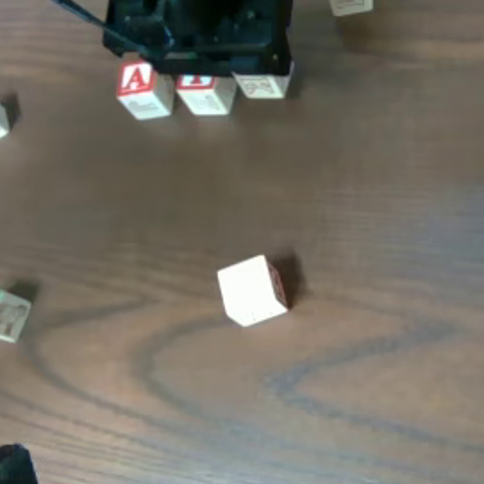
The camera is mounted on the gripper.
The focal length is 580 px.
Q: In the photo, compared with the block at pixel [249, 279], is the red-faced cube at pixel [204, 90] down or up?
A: up
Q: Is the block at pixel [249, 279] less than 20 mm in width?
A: no
